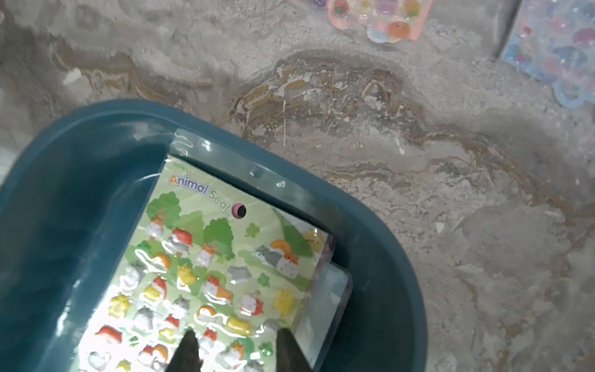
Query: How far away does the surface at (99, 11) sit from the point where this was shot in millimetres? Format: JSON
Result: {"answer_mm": 167}
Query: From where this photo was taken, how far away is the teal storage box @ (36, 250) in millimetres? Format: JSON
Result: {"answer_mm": 108}
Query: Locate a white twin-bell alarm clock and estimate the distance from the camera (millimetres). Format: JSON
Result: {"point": null, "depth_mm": null}
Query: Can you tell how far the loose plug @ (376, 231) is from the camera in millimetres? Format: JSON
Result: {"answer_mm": null}
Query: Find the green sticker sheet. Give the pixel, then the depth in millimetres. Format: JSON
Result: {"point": [201, 276], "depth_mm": 137}
